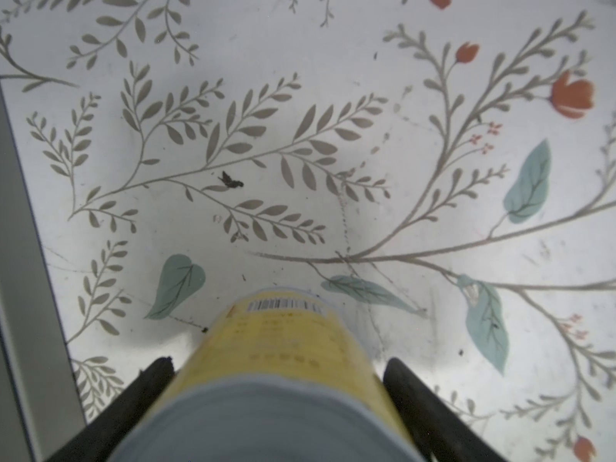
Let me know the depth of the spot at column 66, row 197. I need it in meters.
0.103 meters
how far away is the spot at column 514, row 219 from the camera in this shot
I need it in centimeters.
11.3 centimeters
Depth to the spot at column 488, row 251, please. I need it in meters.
0.113 meters
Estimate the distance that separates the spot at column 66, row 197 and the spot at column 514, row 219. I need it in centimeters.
18.9 centimeters
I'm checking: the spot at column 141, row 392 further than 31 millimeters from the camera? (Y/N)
Y
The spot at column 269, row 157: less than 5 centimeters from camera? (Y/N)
N
